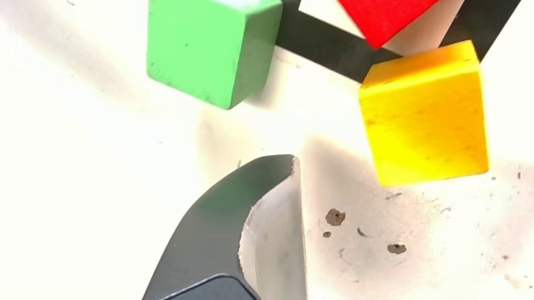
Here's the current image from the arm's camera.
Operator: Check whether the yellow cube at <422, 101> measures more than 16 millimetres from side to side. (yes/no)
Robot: yes
